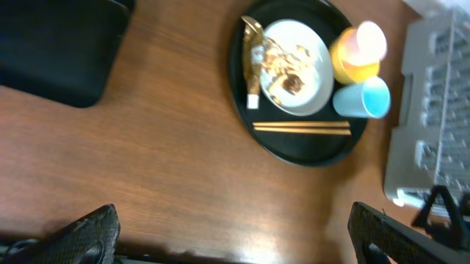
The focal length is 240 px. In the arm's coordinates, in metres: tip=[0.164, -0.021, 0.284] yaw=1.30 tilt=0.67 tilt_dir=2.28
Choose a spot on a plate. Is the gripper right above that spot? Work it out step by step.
Plate: pixel (304, 149)
Going straight down, the gripper lands at: (157, 168)
Gap right in the picture ≈ 0.284 m
Gap up in the picture ≈ 0.032 m
Picture right, in the arm's axes = (cos(yaw), sin(yaw)) = (cos(1.30), sin(1.30)) = (0.267, 0.964)
Picture up, in the arm's axes = (-sin(yaw), cos(yaw)) = (-0.964, 0.267)
Move = gap right × picture right + gap up × picture up = 0.284 × (0.267, 0.964) + 0.032 × (-0.964, 0.267) = (0.045, 0.282) m
Goal = tip + move = (0.164, -0.021) + (0.045, 0.282) = (0.209, 0.261) m
Length of the move = √(0.045² + 0.282²) = 0.286 m
Lined up (within 0.02 m)? 0.286 ≥ 0.02, so no
